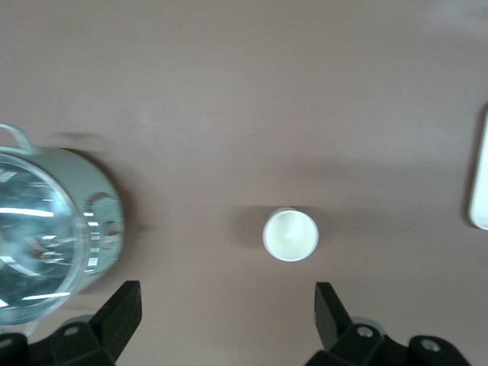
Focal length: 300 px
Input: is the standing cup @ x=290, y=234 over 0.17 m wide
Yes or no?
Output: no
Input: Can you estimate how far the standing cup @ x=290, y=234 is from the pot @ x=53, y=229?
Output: 0.38 m
